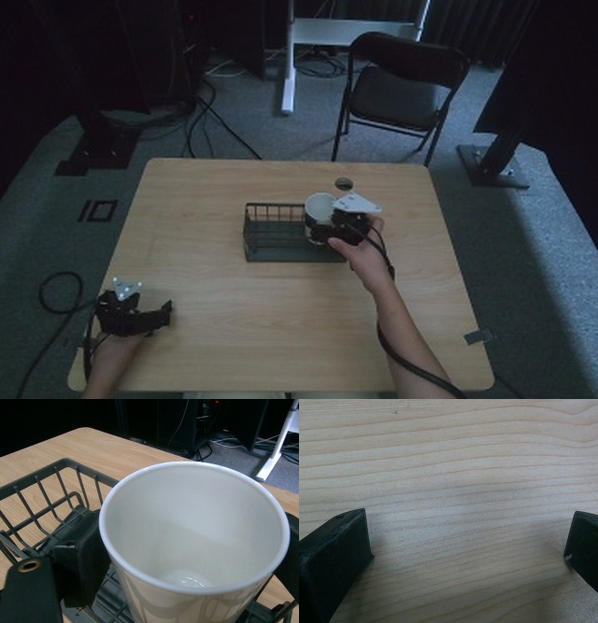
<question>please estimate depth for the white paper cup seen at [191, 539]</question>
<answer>0.12m.</answer>
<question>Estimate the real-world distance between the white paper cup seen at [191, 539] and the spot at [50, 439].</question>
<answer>0.49m.</answer>
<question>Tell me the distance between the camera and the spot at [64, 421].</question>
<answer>1.16m.</answer>
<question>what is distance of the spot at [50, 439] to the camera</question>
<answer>0.50m.</answer>
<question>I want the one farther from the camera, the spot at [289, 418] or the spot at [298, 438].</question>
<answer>The spot at [298, 438].</answer>
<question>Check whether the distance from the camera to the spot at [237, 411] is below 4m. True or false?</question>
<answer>True.</answer>
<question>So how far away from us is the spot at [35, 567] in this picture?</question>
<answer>0.06m.</answer>
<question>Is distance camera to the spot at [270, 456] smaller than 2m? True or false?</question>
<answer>True.</answer>
